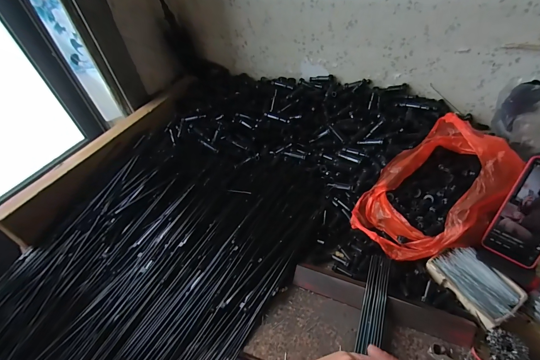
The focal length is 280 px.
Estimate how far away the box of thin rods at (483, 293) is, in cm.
46.9
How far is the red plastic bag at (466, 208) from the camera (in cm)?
51.8
